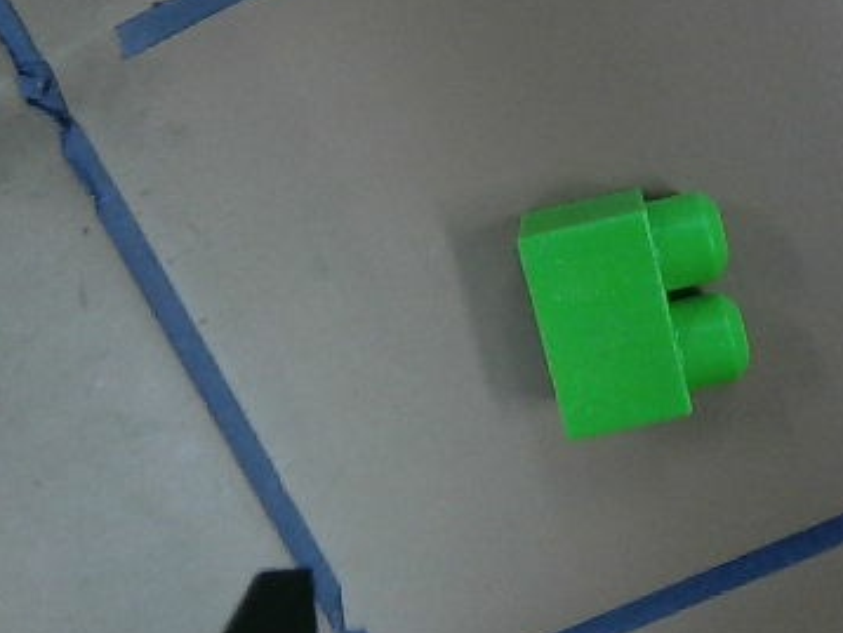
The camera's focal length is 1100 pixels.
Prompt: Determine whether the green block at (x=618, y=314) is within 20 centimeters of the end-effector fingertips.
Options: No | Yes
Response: Yes

